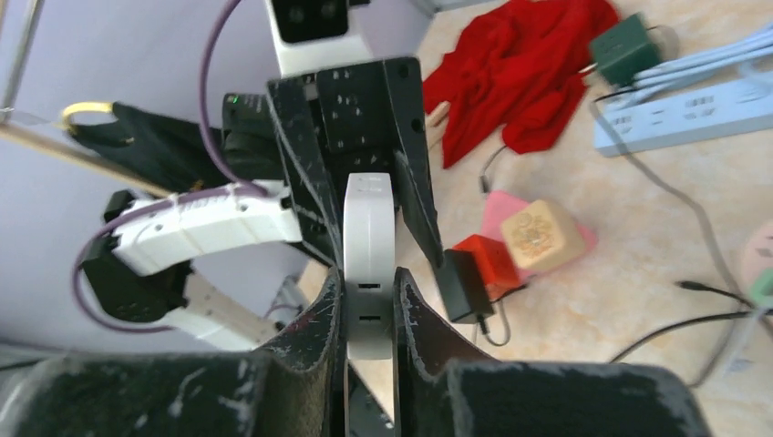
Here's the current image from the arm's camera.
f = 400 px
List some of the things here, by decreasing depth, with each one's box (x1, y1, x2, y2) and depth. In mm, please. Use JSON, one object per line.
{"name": "red cloth", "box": [424, 0, 619, 168], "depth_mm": 545}
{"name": "pink sticky note pad", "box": [479, 190, 597, 281], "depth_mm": 490}
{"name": "black bag", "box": [69, 103, 229, 192], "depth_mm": 453}
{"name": "dark green box", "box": [590, 14, 662, 86], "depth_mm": 422}
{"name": "black power adapter", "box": [435, 249, 494, 324], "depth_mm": 382}
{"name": "wooden block", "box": [500, 199, 586, 273], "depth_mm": 381}
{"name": "white power strip", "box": [594, 79, 773, 158], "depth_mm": 345}

